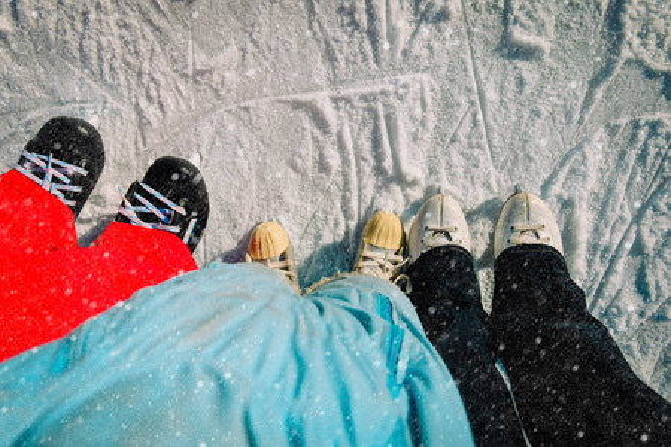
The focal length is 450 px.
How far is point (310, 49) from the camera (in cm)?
68.4
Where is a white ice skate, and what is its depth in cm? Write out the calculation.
Position in the image: (437, 227)
Edge pixels: (409, 249), (461, 209)
Apparent size = sqrt((461 - 409)**2 + (249 - 209)**2) = 66 px
Physical size ~ 9.7 cm
Depth = focal length * physical size / apparent size = 450 * 9.7 / 66 = 66.1 cm
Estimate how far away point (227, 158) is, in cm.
71.6
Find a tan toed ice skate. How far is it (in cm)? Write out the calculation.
Position in the image: (273, 251)
Edge pixels: (255, 228), (298, 292)
Apparent size = sqrt((298 - 255)**2 + (292 - 228)**2) = 77 px
Physical size ~ 11.8 cm
Depth = focal length * physical size / apparent size = 450 * 11.8 / 77 = 69.0 cm
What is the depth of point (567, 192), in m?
0.68
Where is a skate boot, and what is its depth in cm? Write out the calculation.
Position in the image: (64, 160)
Edge pixels: (54, 118), (76, 216)
Apparent size = sqrt((76 - 54)**2 + (216 - 118)**2) = 100 px
Physical size ~ 15.3 cm
Depth = focal length * physical size / apparent size = 450 * 15.3 / 100 = 68.8 cm
